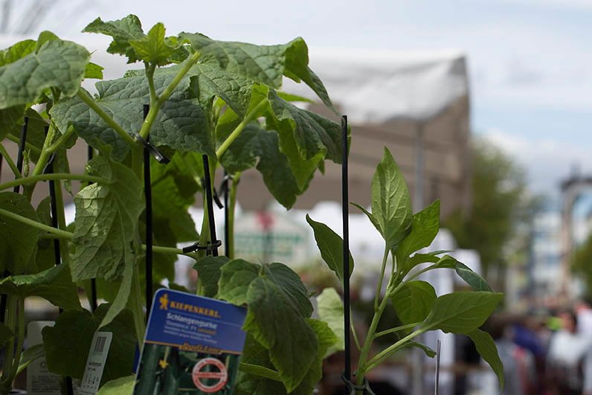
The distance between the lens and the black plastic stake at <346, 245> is 75.7 cm.
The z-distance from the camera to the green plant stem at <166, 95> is 71.1 cm.
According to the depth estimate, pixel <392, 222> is 77.8 cm from the camera.
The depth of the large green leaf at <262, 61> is 65.3 cm.
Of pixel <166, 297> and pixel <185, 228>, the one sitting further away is pixel <185, 228>.
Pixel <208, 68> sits 75.5 cm from the camera.
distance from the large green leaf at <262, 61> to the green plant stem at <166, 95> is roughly 9.4 cm
